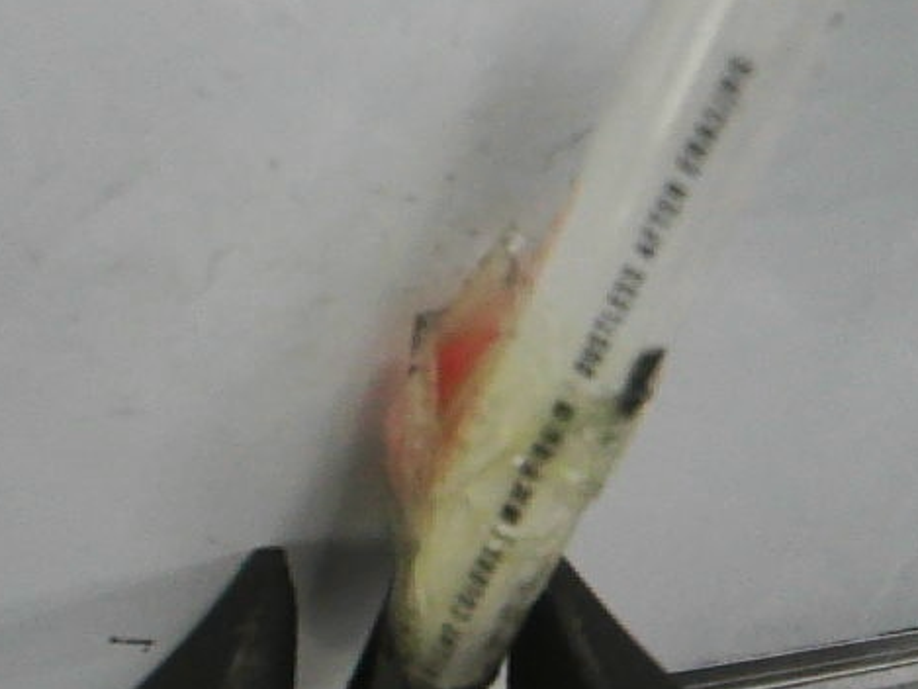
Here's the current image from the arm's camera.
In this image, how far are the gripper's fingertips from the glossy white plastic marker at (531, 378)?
About 45 mm from the glossy white plastic marker at (531, 378).

